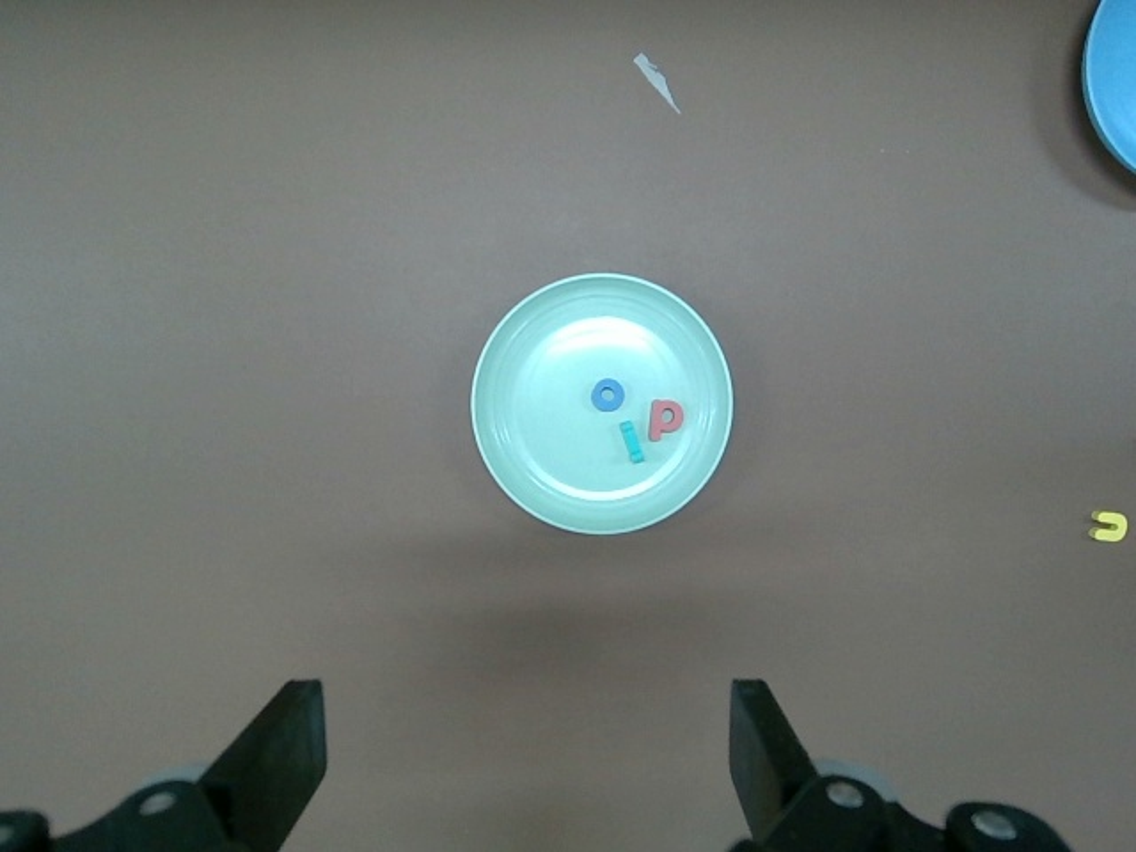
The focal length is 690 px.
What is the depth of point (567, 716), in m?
0.566
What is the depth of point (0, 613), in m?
0.563
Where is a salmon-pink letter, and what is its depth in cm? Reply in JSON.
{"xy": [664, 419], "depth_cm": 53.9}
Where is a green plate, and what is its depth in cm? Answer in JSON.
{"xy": [542, 455], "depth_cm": 54.1}
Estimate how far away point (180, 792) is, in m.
0.106
